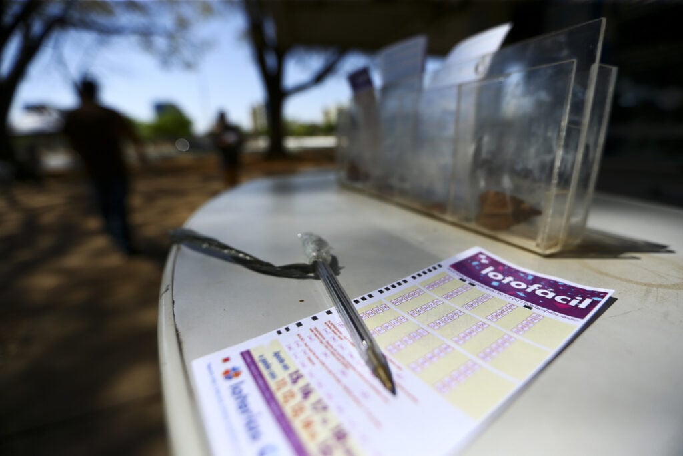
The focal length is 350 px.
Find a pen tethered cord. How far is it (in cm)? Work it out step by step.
Pixel: (244, 256)
Edges: (169, 234), (338, 273)
Size in pixels = sqrt((338 - 169)^2 + (273 - 234)^2) = 173 px
Actual size: about 14.8 cm
Distance = focal length * actual size / size in pixels = 350 * 14.8 / 173 = 29.9 cm
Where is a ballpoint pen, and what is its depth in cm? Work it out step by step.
Pixel: (346, 309)
Edges: (305, 232), (394, 394)
Size in pixels = sqrt((394 - 305)^2 + (394 - 232)^2) = 185 px
Actual size: about 11.5 cm
Distance = focal length * actual size / size in pixels = 350 * 11.5 / 185 = 21.8 cm
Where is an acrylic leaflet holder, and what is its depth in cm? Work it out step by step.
Pixel: (491, 140)
Edges: (340, 165), (606, 119)
Size in pixels = sqrt((606 - 340)^2 + (165 - 119)^2) = 270 px
Actual size: about 26.0 cm
Distance = focal length * actual size / size in pixels = 350 * 26.0 / 270 = 33.7 cm
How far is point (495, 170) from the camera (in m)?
0.344
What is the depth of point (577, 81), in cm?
27.8
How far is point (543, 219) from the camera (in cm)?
30.4
